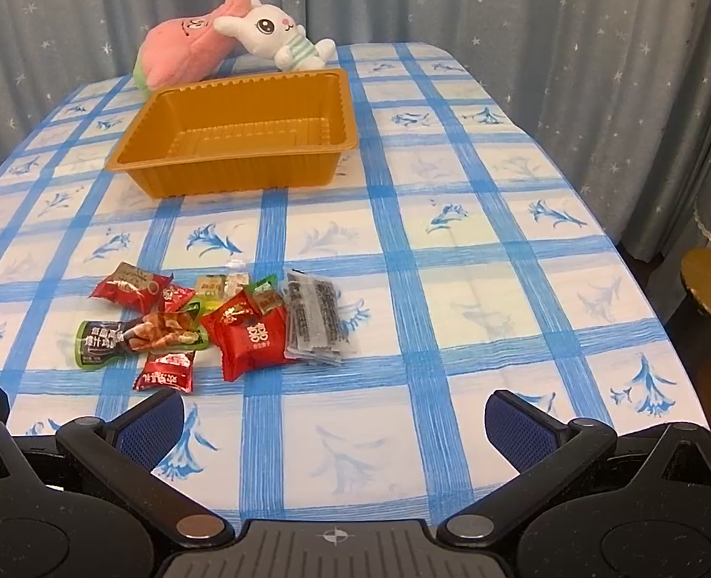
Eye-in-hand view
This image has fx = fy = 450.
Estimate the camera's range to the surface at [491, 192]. About 48.5 centimetres from the camera.
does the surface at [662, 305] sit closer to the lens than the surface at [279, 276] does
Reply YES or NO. NO
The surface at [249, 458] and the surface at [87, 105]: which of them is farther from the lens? The surface at [87, 105] lies farther out.
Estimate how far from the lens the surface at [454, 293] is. About 38.1 centimetres from the camera.
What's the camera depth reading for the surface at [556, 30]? Roughly 95.0 centimetres from the viewpoint.
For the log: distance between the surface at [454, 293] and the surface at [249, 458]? approx 21.1 centimetres
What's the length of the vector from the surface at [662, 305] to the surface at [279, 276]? It comes to 136.3 centimetres.
